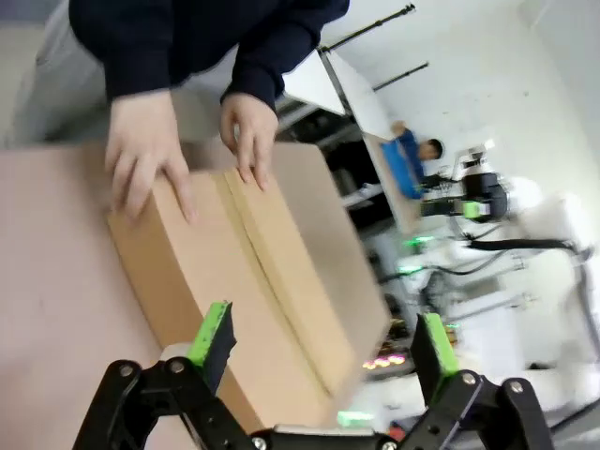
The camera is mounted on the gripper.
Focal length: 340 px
Estimate the real-world distance between the point at column 99, row 412 and the point at column 163, row 138. Roughly is fine. Write numbers in words. Thirteen inches.
Estimate the real-world distance between the point at column 36, row 397 and the point at column 443, row 427. Roughly is fine. Write numbers in words. Fourteen inches.
Say the depth of the point at column 163, row 138. Roughly is fine. Write numbers in words. Fourteen inches.
